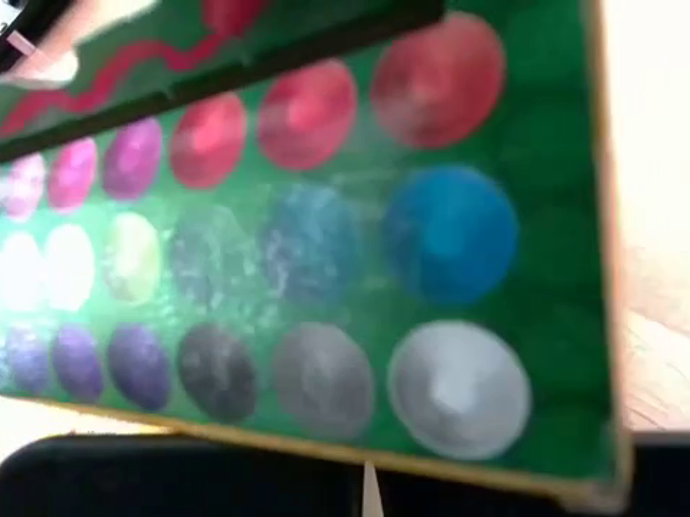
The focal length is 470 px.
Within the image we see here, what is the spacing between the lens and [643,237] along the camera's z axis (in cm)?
10.7

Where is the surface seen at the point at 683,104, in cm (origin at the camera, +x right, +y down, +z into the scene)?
(8.2, -3.7, 11.6)

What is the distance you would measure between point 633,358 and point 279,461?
9.0 centimetres

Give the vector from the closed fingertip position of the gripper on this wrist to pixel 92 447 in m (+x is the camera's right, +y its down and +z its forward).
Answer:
(-0.024, -0.004, -0.076)

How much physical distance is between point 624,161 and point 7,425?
236 millimetres

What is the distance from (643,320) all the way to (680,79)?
0.06 metres

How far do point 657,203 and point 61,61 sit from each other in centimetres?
39.6

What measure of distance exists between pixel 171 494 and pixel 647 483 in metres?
0.04

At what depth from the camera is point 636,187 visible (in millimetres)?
112

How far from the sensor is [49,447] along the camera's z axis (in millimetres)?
33

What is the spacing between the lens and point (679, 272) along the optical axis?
0.331ft

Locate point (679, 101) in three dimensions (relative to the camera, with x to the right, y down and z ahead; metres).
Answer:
(0.081, -0.038, 0.117)

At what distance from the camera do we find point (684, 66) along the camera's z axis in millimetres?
120

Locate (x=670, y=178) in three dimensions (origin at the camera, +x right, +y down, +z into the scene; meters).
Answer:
(0.074, -0.018, 0.110)

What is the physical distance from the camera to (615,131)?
0.12 m

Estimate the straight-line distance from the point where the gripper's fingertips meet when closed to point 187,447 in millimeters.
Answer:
77

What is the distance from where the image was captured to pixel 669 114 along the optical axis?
0.381 ft

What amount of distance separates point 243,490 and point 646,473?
30mm

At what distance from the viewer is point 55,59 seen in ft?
1.15

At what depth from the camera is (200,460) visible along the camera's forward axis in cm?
3.4
